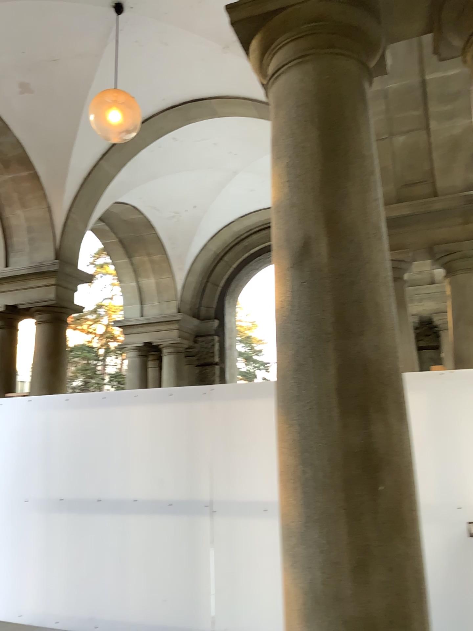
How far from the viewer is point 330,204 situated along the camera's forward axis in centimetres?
160

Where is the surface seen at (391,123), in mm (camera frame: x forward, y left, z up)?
(4531, -1352, 1604)

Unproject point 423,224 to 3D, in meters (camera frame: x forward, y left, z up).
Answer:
(4.42, -1.59, 0.71)

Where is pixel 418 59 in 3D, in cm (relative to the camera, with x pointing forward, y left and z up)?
(429, -150, 205)

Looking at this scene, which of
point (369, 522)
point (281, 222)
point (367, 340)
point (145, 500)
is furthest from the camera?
point (145, 500)

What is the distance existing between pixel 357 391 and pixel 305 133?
832 millimetres

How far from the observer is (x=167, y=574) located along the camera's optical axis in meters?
4.46

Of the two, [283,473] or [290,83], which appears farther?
[290,83]

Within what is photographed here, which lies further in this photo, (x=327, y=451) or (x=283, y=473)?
(x=283, y=473)

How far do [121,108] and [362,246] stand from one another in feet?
10.1

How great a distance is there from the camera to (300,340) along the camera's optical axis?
156 cm

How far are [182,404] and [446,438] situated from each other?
2.22m

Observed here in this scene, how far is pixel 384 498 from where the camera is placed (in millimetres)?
1405

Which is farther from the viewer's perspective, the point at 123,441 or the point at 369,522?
the point at 123,441

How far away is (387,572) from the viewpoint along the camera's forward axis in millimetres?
1359

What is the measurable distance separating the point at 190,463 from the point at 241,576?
39.3 inches

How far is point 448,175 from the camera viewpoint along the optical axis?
441 centimetres

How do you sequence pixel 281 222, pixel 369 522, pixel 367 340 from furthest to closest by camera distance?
1. pixel 281 222
2. pixel 367 340
3. pixel 369 522

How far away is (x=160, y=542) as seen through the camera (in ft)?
14.9

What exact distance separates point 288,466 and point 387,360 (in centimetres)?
42

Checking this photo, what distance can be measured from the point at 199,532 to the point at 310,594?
3.29 metres

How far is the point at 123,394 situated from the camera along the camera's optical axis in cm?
500

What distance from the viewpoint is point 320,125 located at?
1670mm
